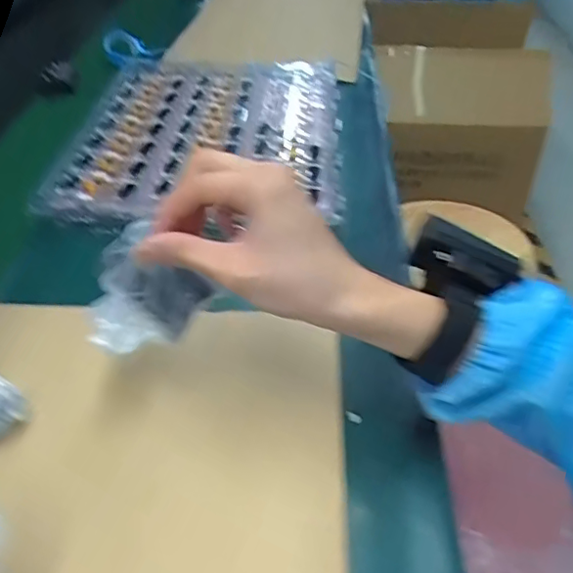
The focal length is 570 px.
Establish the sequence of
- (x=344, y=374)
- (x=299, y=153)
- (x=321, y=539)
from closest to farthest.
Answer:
(x=321, y=539) → (x=344, y=374) → (x=299, y=153)

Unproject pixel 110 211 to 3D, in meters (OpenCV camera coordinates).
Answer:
(-0.170, -0.072, 0.554)

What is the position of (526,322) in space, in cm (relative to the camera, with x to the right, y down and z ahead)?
(14.0, 2.1, 33.3)

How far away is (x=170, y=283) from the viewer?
36.0cm

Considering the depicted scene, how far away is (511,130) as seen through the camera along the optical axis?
4.098ft

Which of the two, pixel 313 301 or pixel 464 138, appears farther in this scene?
pixel 464 138

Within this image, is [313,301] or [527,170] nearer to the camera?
[313,301]

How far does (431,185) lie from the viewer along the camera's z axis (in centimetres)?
139.9

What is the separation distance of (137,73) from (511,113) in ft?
2.615

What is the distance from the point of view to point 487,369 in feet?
1.081

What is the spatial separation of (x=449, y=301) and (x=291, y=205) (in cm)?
11.1

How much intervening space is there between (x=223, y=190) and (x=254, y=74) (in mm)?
530

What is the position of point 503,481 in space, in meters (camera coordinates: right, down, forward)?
(0.233, 0.210, 0.616)

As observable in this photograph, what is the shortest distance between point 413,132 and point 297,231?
1.012m

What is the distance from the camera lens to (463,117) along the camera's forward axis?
1.205m

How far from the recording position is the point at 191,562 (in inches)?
14.15

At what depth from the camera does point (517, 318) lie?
0.337 m

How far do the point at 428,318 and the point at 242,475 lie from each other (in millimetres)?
171

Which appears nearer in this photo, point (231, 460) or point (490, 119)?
point (231, 460)

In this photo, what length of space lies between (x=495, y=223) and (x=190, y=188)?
0.918 meters

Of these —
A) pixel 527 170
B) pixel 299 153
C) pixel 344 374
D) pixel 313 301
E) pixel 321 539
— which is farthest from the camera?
pixel 527 170

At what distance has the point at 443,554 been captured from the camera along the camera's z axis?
32.6 centimetres

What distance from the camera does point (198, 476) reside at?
39.2cm
